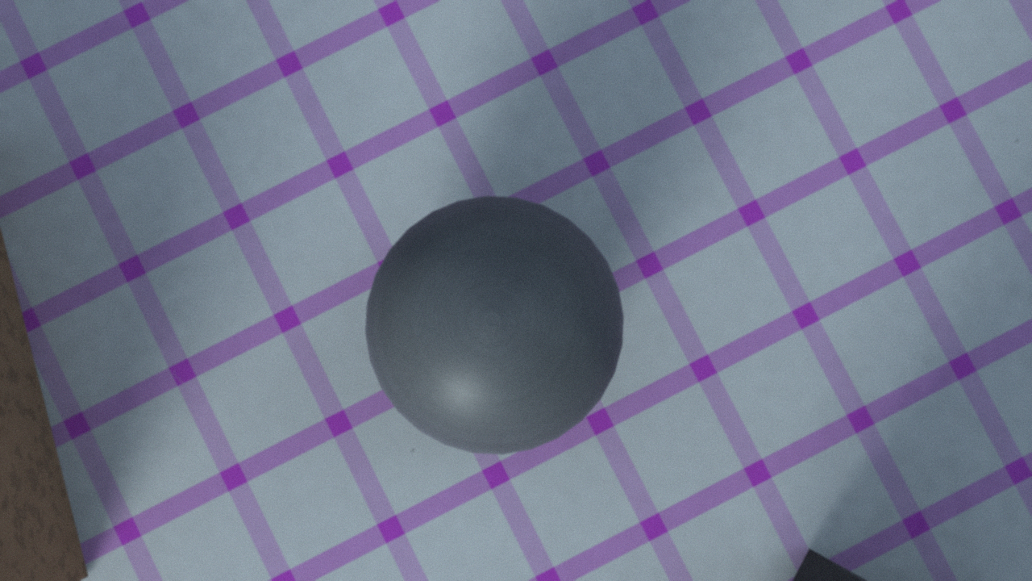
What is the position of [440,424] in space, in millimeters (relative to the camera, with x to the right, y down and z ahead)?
(-15, 28, 215)

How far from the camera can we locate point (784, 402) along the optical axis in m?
0.259

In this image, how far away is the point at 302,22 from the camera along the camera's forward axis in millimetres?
265

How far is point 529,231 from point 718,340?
7.2 cm

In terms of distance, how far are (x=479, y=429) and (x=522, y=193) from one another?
0.073 meters

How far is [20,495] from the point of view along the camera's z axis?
233mm

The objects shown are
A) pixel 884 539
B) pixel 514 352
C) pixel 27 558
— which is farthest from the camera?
pixel 884 539

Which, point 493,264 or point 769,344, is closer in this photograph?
point 493,264

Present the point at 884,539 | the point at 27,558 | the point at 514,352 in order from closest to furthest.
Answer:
the point at 514,352
the point at 27,558
the point at 884,539

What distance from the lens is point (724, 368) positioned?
0.260 m

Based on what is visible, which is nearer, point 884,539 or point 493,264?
point 493,264

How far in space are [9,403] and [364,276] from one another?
0.086 m

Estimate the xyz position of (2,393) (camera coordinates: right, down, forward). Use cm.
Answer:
(-11.7, 2.3, 23.7)

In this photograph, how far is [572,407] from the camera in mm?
215

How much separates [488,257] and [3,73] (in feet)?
0.475

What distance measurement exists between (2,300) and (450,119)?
11.7cm

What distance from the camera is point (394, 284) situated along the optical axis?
0.214 m

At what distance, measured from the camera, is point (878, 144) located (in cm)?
26.4

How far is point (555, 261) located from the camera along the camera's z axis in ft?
0.689

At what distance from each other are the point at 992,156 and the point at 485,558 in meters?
0.162

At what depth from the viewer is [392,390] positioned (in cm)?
21.9

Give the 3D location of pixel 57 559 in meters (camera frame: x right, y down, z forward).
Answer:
(-0.106, 0.062, 0.241)
